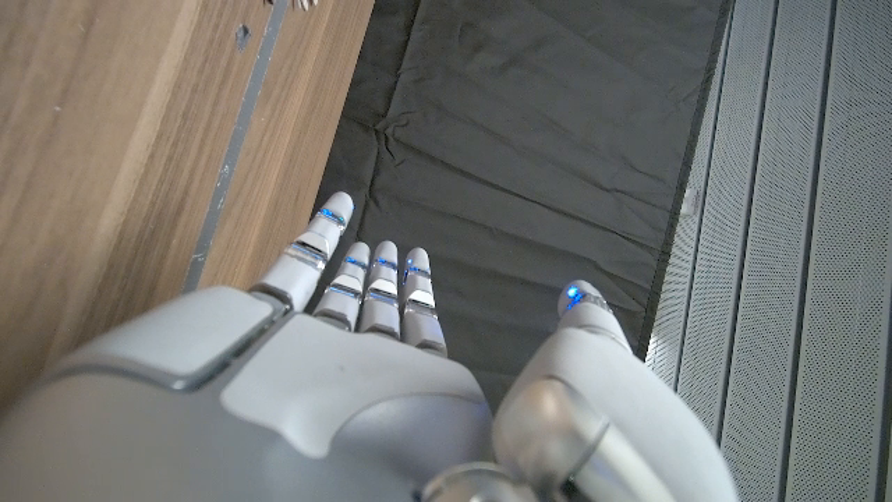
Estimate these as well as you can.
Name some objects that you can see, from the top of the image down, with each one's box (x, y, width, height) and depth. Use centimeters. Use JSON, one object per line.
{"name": "black fabric sheet", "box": [316, 0, 406, 404], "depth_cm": 71.3}
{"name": "grey perforated metal panel", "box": [677, 0, 98, 436], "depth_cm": 130.7}
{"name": "grey perforated metal panel", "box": [721, 0, 111, 501], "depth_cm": 112.3}
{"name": "grey perforated metal panel", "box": [645, 28, 83, 361], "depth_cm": 148.3}

